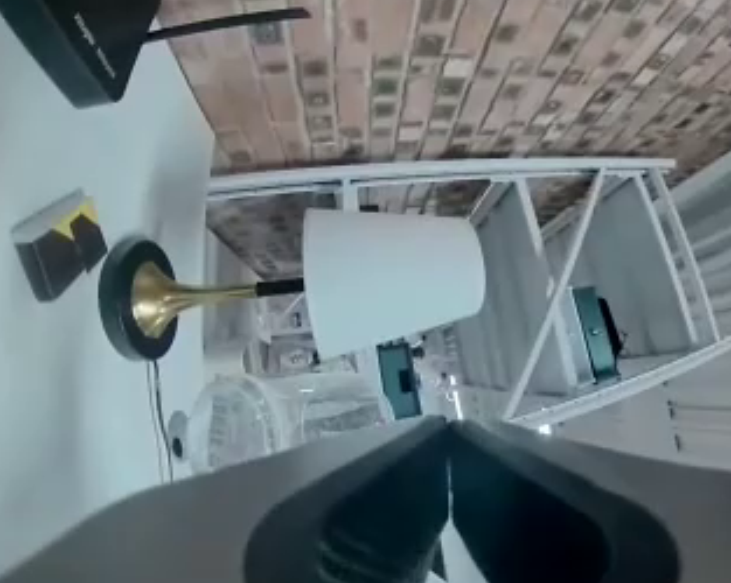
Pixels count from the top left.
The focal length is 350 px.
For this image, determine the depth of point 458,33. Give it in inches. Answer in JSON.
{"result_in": 19.5}
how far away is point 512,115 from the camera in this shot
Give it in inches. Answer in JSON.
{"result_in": 28.6}
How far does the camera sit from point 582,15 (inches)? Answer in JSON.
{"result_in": 16.9}
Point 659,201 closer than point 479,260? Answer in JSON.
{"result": false}
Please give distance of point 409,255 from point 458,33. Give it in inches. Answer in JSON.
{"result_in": 17.2}
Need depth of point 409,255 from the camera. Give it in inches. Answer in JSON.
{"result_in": 14.5}
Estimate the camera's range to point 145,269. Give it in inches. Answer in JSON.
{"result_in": 16.4}
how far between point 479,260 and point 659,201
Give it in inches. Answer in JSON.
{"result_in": 40.1}
